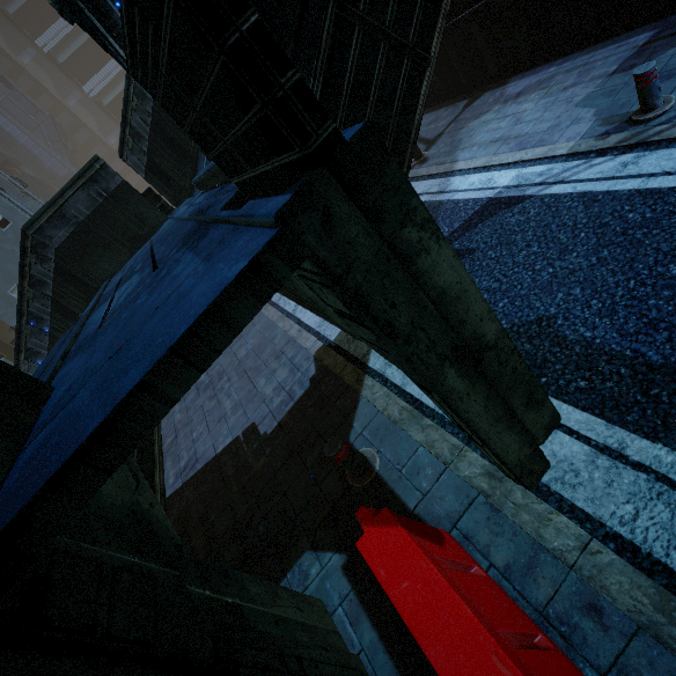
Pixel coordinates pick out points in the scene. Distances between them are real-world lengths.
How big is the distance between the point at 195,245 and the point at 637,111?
6343mm

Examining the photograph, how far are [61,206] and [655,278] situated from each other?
22.3 feet

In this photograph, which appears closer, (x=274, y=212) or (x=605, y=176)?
(x=274, y=212)

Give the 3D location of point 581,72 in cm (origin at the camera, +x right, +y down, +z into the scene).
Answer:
(448, -488, 664)

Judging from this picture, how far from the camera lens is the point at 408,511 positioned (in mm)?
3583

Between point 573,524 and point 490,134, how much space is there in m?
7.46

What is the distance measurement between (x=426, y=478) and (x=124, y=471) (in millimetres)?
2807

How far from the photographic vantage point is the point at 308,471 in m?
4.83

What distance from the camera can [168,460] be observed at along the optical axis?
776cm

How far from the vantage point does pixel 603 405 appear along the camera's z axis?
305 centimetres

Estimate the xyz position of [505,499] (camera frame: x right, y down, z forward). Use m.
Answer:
(1.42, 1.37, 3.10)

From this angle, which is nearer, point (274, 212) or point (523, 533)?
point (274, 212)

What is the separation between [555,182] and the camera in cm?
523

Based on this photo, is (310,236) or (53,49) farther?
(53,49)

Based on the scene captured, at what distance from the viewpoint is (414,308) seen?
1.07 m

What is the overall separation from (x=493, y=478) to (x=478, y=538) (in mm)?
521

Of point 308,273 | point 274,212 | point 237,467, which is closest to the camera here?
point 274,212

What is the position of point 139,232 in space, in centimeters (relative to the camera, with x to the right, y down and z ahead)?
(-282, -151, 536)

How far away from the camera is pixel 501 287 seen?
4.65 metres

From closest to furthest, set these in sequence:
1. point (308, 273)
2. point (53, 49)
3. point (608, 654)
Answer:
point (308, 273) < point (608, 654) < point (53, 49)

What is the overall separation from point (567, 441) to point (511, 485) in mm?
604

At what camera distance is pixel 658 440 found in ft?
8.76

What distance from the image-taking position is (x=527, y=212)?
5.23m
